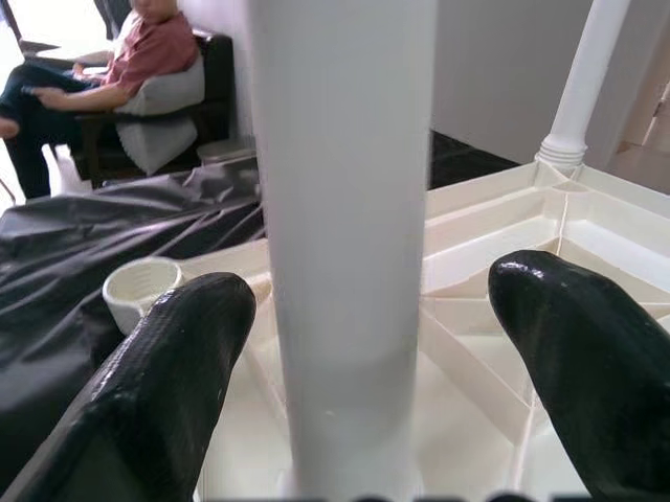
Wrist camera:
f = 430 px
### depth of the point at column 211, row 175
In centimetres, please. Tell me briefly.
About 56.2 cm from the camera.

### What distance is the point at column 215, row 395 from the camera at? In centimetres, please. Tell me briefly.
The depth is 8.0 cm.

### Range to the point at column 134, row 291? In centimetres, please. Tell me briefly.
33.4 cm from the camera.

### Please tell me the depth of the point at column 501, row 436 as seen from the camera. In centimetres, please. Tell me briefly.
Estimated at 20.7 cm.

